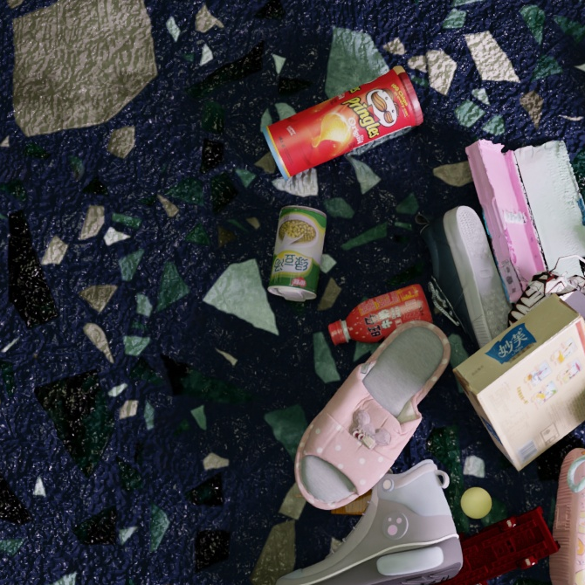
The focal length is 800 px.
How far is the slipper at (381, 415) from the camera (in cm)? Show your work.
Edges: (443, 331), (306, 500)
Actual size parallel to the image plane ≈ 27.3 cm
Size in the image = √((443 − 306)² + (500 − 331)²) = 218 px
Depth = focal length × actual size / size in the image = 800 × 27.3 / 218 = 100.2 cm
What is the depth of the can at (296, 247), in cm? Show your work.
Edges: (305, 206), (290, 301)
Actual size parallel to the image plane ≈ 13.3 cm
Size in the image = √((305 − 290)² + (301 − 206)²) = 96 px
Depth = focal length × actual size / size in the image = 800 × 13.3 / 96 = 110.8 cm
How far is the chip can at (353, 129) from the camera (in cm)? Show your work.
Edges: (271, 152), (416, 92)
Actual size parallel to the image plane ≈ 22.2 cm
Size in the image = √((416 − 271)² + (152 − 92)²) = 157 px
Depth = focal length × actual size / size in the image = 800 × 22.2 / 157 = 113.1 cm
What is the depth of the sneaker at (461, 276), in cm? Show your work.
Edges: (445, 212), (488, 342)
Actual size parallel to the image plane ≈ 18.4 cm
Size in the image = √((488 − 445)² + (342 − 212)²) = 137 px
Depth = focal length × actual size / size in the image = 800 × 18.4 / 137 = 107.4 cm
